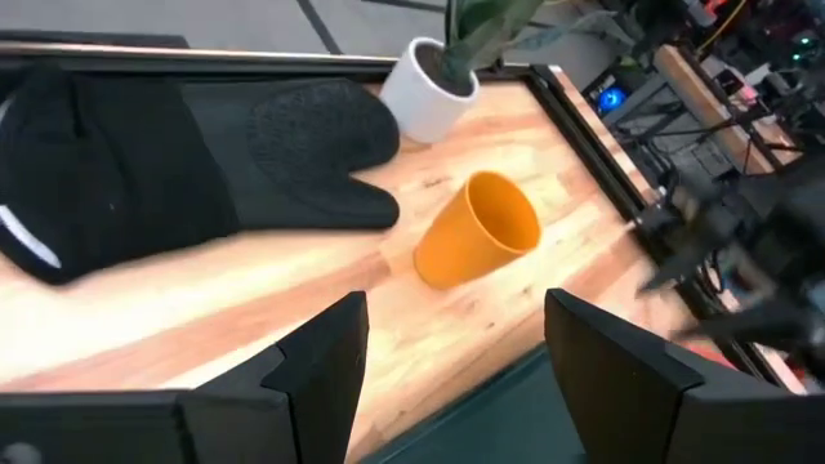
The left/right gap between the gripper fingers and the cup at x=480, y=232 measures 4 cm to the right.
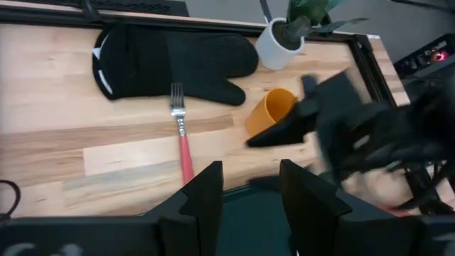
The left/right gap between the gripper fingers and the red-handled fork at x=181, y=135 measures 10 cm to the left.
